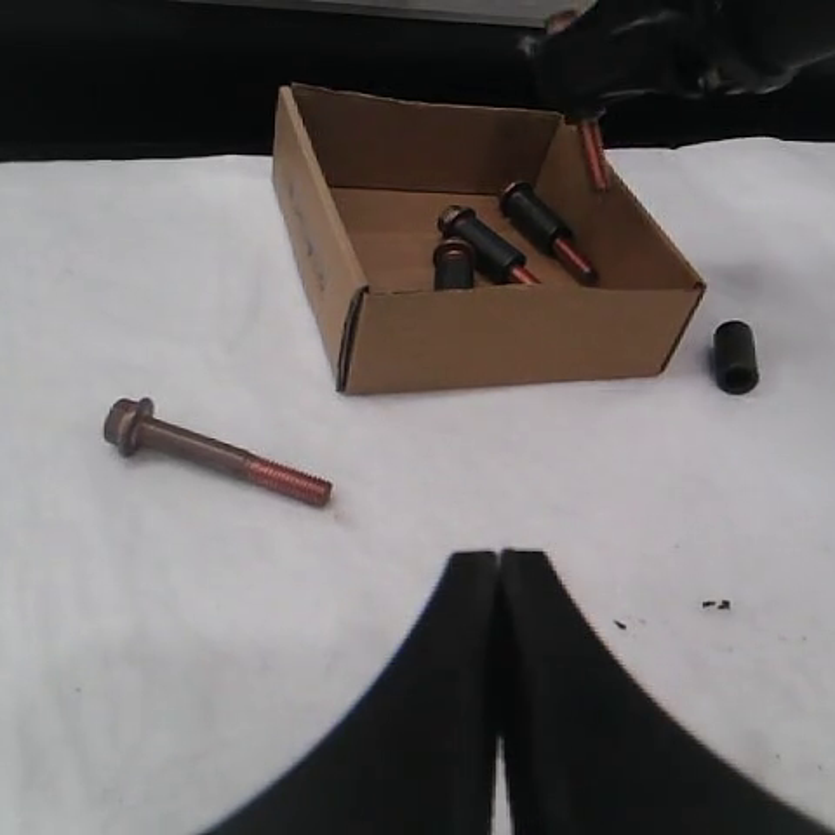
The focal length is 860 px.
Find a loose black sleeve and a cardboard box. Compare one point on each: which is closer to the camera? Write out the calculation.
Loose black sleeve: at (734, 355), depth ≈ 38.9 cm
Cardboard box: at (522, 338), depth ≈ 33.8 cm
Comparison: 33.8 < 38.9
Answer: cardboard box
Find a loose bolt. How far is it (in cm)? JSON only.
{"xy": [207, 447], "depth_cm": 28.3}
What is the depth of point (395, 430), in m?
0.323
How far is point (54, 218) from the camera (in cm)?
36.5
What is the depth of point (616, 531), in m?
0.313
